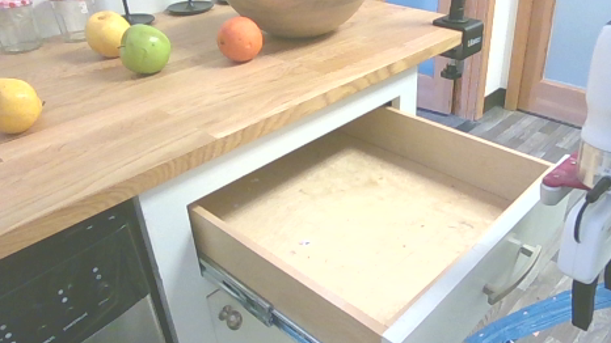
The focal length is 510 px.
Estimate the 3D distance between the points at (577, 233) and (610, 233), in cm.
5.4
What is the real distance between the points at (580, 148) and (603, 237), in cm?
9.8
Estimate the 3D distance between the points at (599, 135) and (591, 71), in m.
0.064
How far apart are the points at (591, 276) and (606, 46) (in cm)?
22.2
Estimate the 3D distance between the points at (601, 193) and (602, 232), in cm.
3.8
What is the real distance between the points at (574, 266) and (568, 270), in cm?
0.9
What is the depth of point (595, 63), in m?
0.496
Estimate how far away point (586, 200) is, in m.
0.486
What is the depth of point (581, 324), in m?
0.580
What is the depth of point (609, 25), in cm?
48.6
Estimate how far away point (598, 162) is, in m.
0.514
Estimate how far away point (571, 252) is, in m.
0.503
